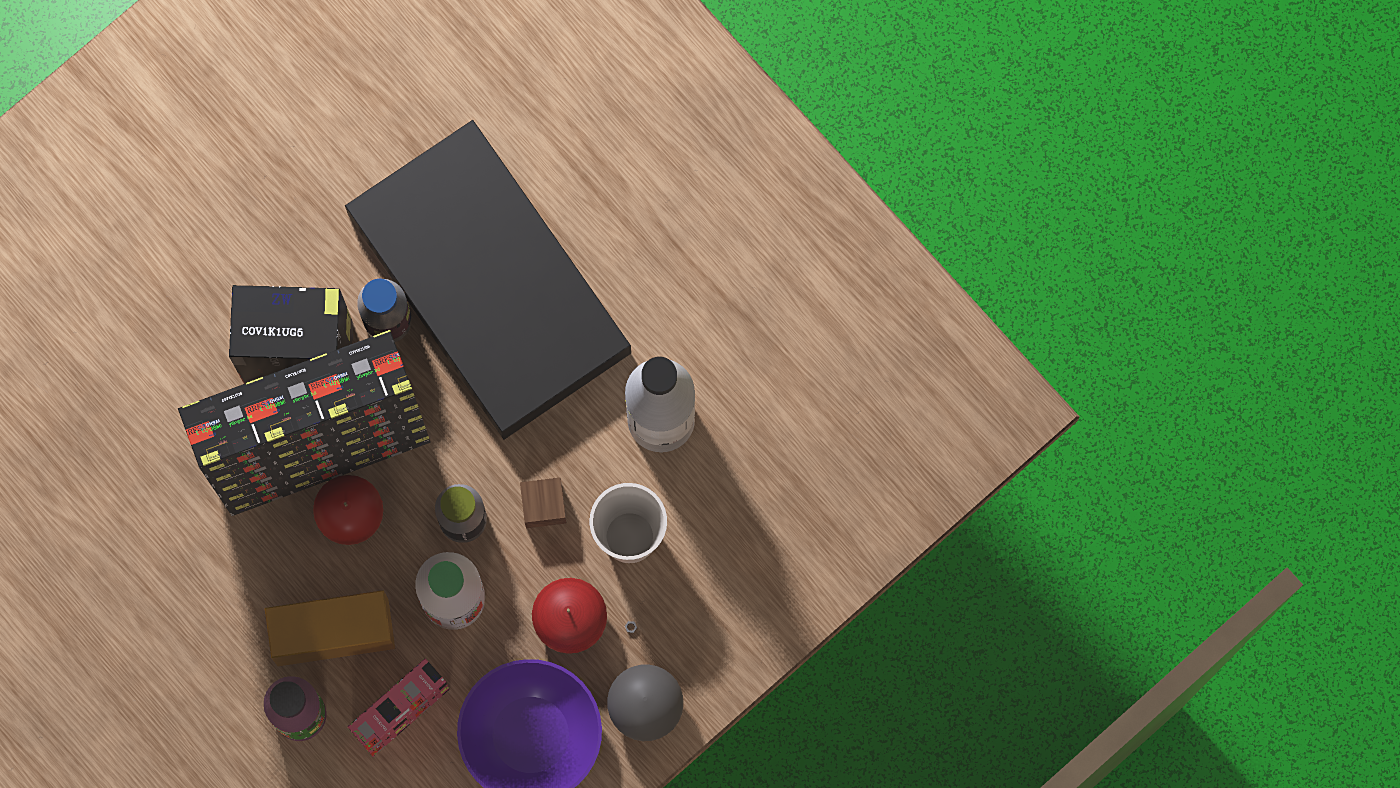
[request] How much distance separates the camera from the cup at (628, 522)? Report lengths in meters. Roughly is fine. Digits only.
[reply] 4.2
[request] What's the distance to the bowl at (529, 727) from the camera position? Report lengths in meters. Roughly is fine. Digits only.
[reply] 4.2
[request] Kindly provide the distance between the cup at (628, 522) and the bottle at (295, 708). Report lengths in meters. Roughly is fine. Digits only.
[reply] 0.4
